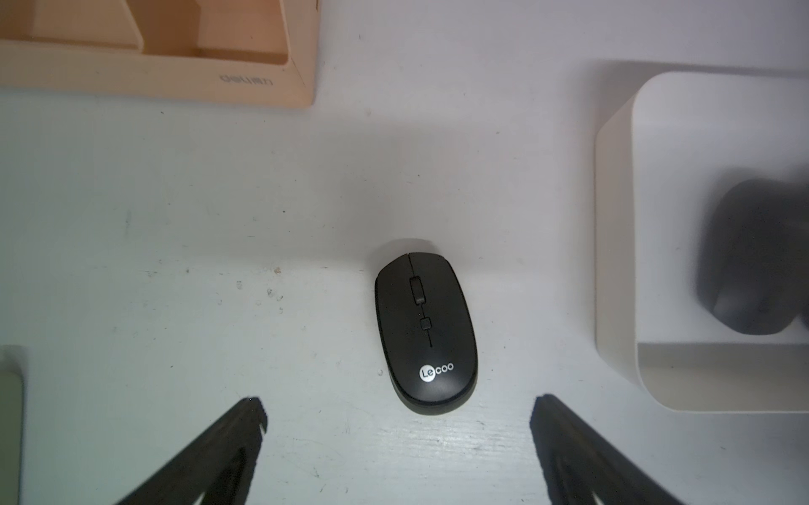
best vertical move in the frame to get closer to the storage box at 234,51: up
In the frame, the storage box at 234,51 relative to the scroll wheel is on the left.
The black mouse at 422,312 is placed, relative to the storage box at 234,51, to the right in this shot.
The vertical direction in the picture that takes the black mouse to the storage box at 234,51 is up.
